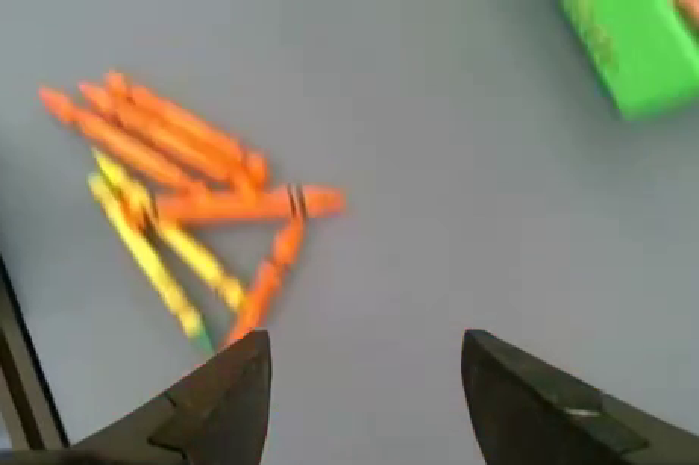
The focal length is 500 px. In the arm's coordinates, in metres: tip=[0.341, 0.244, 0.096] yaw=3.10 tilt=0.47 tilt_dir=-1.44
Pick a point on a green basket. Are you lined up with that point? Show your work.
Green basket: at (663, 68)
Going straight down, the gripper lands at: (371, 339)
Offset right in the image ≈ 0.109 m
Offset up in the image ≈ 0.101 m
Image right, in the arm's axes = (cos(yaw), sin(yaw)) = (cos(3.10), sin(3.10)) = (-0.999, 0.042)
Image up, in the arm's axes = (-sin(yaw), cos(yaw)) = (-0.042, -0.999)
Move = offset right × image right + offset up × image up = 0.109 × (-0.999, 0.042) + 0.101 × (-0.042, -0.999) = (-0.113, -0.096) m
Goal = tip + move = (0.341, 0.244) + (-0.113, -0.096) = (0.228, 0.148) m
Distance to move = √((-0.113)² + (-0.096)²) = 0.148 m
Lined up (within 0.02 m)? 0.148 ≥ 0.02, so no
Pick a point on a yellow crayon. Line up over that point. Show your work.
Yellow crayon: at (164, 282)
Going straight down, the gripper lands at: (371, 339)
Offset right in the image ≈ -0.086 m
Offset up in the image ≈ 0.022 m
Image right, in the arm's axes = (cos(yaw), sin(yaw)) = (cos(3.10), sin(3.10)) = (-0.999, 0.042)
Image up, in the arm's axes = (-sin(yaw), cos(yaw)) = (-0.042, -0.999)
Move = offset right × image right + offset up × image up = -0.086 × (-0.999, 0.042) + 0.022 × (-0.042, -0.999) = (0.085, -0.026) m
Goal = tip + move = (0.341, 0.244) + (0.085, -0.026) = (0.426, 0.218) m
Distance to move = √(0.085² + (-0.026)²) = 0.089 m
Lined up already (within 0.02 m)? 0.089 ≥ 0.02, so no
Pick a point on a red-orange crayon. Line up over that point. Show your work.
Red-orange crayon: at (134, 152)
Going straight down, the gripper lands at: (371, 339)
Offset right in the image ≈ -0.104 m
Offset up in the image ≈ 0.081 m
Image right, in the arm's axes = (cos(yaw), sin(yaw)) = (cos(3.10), sin(3.10)) = (-0.999, 0.042)
Image up, in the arm's axes = (-sin(yaw), cos(yaw)) = (-0.042, -0.999)
Move = offset right × image right + offset up × image up = -0.104 × (-0.999, 0.042) + 0.081 × (-0.042, -0.999) = (0.100, -0.085) m
Goal = tip + move = (0.341, 0.244) + (0.100, -0.085) = (0.441, 0.159) m
Distance to move = √(0.100² + (-0.085)²) = 0.131 m
Lined up already (within 0.02 m)? 0.131 ≥ 0.02, so no
